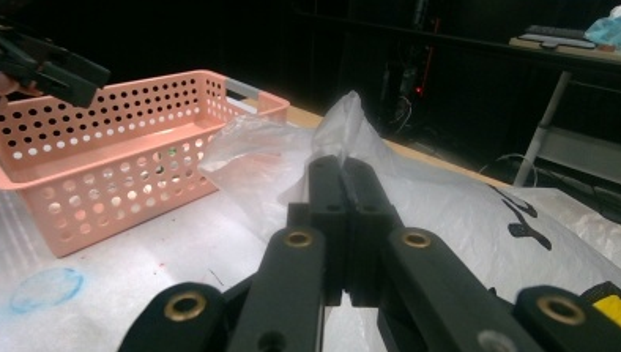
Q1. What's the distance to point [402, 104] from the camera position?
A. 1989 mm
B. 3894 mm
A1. A. 1989 mm

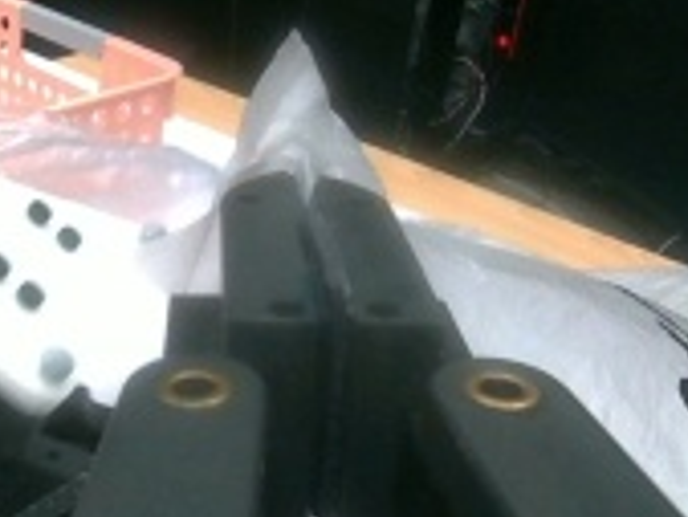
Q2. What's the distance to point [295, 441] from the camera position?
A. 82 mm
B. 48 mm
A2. A. 82 mm

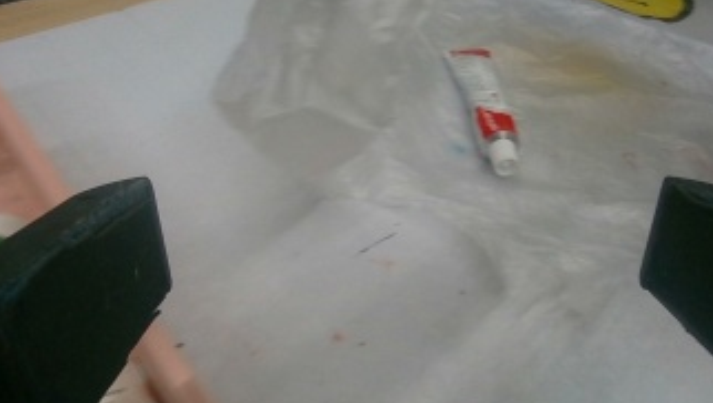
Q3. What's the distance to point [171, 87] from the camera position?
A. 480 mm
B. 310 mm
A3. B. 310 mm

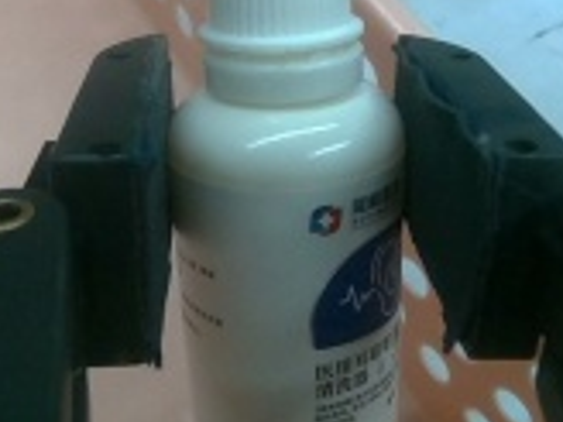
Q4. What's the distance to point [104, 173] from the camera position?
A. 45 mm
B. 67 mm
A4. B. 67 mm

